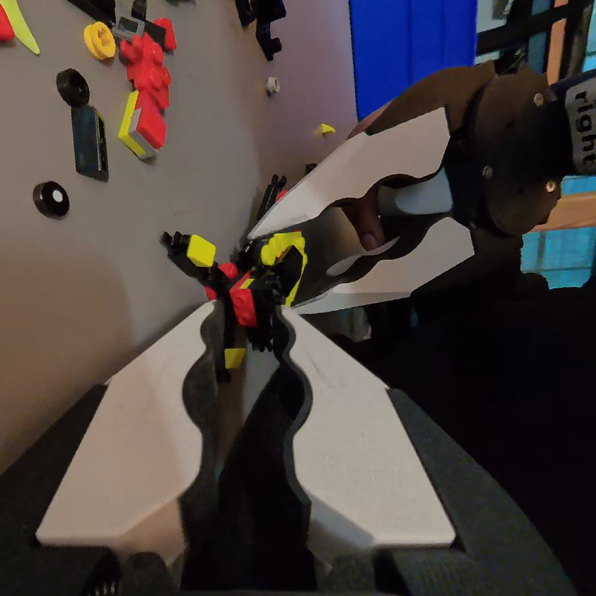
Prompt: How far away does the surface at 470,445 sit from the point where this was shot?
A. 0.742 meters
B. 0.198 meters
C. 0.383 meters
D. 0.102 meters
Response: B.

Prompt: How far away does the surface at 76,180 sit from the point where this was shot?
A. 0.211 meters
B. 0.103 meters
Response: B.

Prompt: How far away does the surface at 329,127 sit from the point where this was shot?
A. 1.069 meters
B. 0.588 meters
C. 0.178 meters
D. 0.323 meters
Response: D.

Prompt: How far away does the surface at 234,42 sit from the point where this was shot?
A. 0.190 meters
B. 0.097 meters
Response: A.

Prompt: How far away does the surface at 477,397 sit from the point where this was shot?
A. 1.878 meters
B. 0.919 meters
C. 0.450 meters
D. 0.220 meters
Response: D.

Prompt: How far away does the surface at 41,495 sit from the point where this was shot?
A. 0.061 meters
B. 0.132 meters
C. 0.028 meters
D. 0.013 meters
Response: A.

